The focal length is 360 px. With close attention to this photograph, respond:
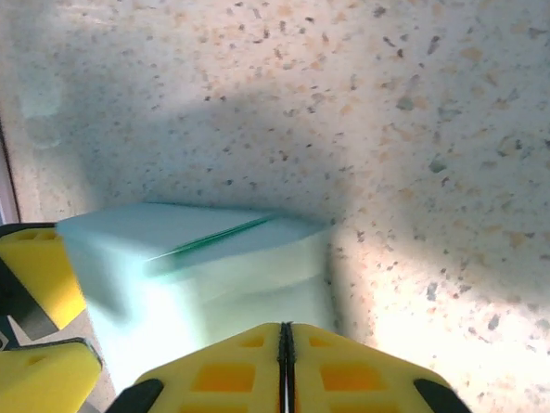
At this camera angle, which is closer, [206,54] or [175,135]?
[206,54]

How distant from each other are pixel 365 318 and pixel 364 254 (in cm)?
2.3

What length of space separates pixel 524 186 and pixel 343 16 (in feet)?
0.196

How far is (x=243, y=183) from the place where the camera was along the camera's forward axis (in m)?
0.137

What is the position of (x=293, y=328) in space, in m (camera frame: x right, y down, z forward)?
(0.004, 0.028, 0.084)

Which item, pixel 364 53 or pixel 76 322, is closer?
pixel 364 53

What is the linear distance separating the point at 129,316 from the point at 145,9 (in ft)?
0.380

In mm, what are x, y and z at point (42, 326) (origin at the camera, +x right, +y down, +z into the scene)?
(-125, 64, 196)

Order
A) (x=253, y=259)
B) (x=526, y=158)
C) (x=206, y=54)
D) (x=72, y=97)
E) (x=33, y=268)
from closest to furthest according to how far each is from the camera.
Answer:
(x=526, y=158), (x=253, y=259), (x=206, y=54), (x=33, y=268), (x=72, y=97)

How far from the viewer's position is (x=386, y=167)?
0.098m

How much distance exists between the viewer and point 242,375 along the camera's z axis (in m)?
0.069

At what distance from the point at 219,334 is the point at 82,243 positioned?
0.236ft

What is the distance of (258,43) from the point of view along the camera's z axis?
0.112m

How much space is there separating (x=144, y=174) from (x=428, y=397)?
0.527ft

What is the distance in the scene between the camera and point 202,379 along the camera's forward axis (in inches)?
2.64

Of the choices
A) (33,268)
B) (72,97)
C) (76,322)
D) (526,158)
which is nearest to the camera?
(526,158)

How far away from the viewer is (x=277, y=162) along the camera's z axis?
4.82 inches

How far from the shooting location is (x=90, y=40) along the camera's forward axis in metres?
0.175

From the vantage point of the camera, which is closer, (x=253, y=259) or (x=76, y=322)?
(x=253, y=259)

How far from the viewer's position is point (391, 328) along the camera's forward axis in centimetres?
11.3

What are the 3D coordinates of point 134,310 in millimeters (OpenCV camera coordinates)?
(-44, 32, 114)

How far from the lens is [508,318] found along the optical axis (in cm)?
8.9

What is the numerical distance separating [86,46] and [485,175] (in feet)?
0.611
